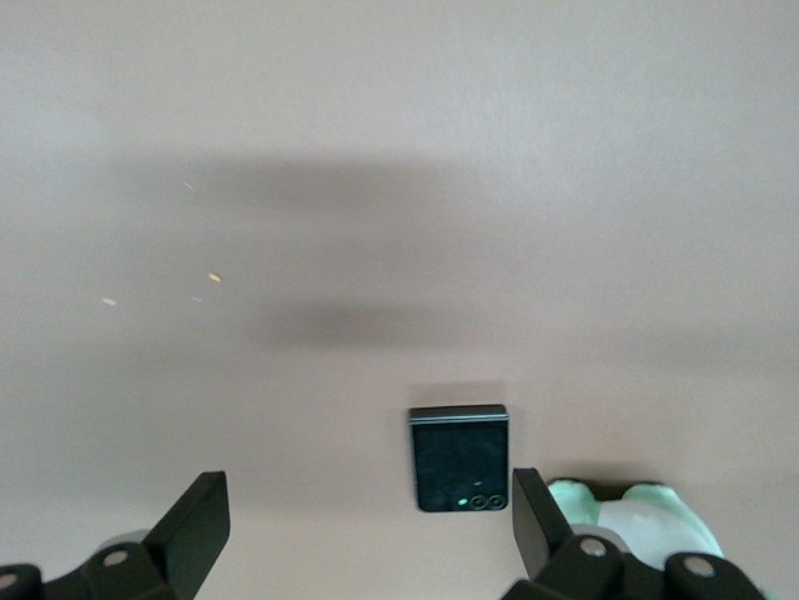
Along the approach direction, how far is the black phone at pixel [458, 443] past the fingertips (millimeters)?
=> approximately 185 mm
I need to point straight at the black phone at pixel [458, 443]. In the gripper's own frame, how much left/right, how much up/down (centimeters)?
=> right: 5.4 cm; down: 6.6 cm
